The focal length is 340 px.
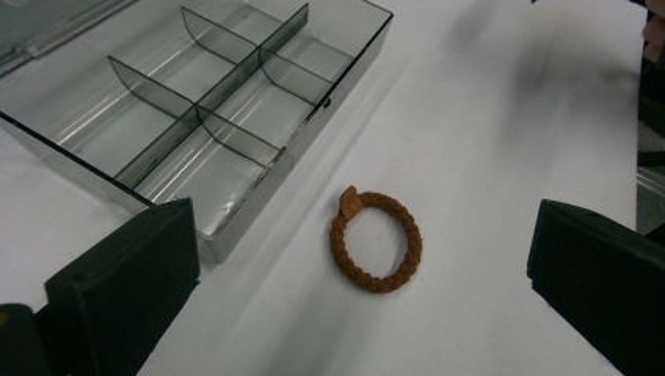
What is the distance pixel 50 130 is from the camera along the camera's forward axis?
17.9 centimetres

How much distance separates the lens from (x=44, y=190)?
0.553ft

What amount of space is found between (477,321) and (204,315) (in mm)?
133

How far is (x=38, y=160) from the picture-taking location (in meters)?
0.176

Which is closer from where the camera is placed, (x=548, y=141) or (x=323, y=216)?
(x=323, y=216)

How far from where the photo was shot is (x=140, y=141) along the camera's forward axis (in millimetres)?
189

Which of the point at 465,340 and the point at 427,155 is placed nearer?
the point at 465,340

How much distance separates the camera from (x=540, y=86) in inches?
10.77

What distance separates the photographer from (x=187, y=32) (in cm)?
22.6

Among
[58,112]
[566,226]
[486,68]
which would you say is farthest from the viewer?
[486,68]

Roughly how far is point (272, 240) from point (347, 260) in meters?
0.040

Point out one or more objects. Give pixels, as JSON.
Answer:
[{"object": "brown braided ring", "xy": [375, 240]}]

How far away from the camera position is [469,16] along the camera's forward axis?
30.6 centimetres

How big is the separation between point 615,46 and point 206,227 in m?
0.401

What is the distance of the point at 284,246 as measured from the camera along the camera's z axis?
175 mm

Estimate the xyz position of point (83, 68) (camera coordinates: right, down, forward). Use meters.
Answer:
(-0.129, -0.062, 0.176)

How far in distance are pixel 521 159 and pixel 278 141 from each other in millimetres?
164

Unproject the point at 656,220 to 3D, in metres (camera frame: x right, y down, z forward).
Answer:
(1.032, 0.104, 1.070)
